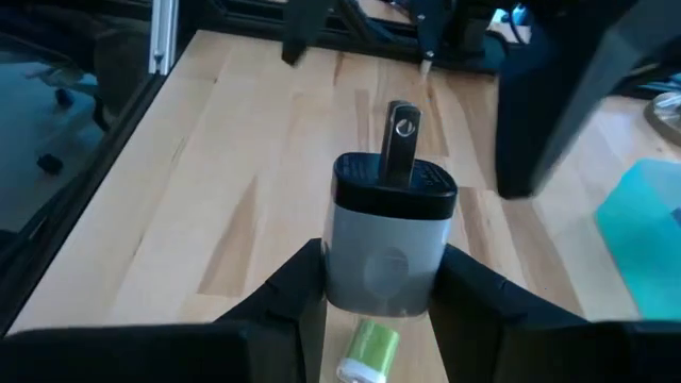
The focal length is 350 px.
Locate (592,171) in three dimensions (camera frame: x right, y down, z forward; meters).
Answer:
(0.283, -0.023, 0.395)

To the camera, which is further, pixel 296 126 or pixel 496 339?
pixel 296 126

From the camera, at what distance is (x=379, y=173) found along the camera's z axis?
0.080 meters

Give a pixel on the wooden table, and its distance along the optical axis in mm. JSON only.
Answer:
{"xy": [213, 160], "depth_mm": 319}

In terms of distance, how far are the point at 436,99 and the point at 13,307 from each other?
0.436 m

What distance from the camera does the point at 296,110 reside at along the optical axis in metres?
0.381

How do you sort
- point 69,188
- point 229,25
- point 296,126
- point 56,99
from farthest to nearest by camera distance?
point 56,99 → point 229,25 → point 296,126 → point 69,188

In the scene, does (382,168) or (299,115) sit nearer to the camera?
(382,168)

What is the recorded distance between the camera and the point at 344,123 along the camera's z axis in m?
0.378

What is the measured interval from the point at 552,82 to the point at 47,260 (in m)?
0.316

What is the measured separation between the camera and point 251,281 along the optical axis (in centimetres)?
25.3

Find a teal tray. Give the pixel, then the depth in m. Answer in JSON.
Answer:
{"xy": [644, 230], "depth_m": 0.290}

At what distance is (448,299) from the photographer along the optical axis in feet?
0.268

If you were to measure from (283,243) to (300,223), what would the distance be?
2.3 centimetres

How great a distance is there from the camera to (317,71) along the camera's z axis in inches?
17.03

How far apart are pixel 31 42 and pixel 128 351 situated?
1301mm

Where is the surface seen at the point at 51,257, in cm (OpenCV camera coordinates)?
(-20.9, 4.7, 24.1)

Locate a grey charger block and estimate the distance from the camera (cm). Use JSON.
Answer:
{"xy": [385, 255], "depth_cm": 7.9}

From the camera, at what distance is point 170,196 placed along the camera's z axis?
288mm

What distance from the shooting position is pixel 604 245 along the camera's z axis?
1.076 feet
